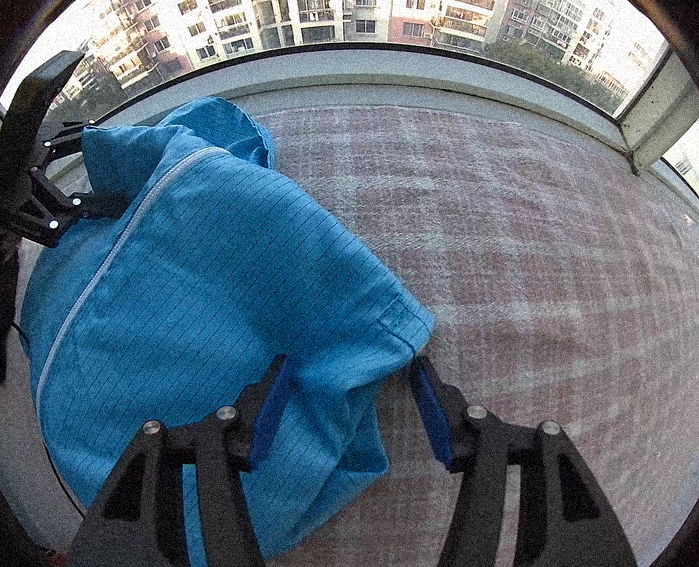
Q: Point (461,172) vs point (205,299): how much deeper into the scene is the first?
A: Approx. 58 millimeters.
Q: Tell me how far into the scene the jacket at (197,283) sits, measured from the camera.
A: Approx. 120 millimeters.
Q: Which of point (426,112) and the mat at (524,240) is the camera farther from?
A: Point (426,112).
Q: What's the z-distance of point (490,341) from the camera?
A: Approx. 148 millimeters.
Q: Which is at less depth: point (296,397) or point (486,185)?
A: Point (296,397).
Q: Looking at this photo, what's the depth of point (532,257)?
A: Approx. 162 millimeters.
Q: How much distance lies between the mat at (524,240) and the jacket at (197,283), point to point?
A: Approx. 213 millimeters.
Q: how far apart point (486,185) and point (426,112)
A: Approx. 91 millimeters.
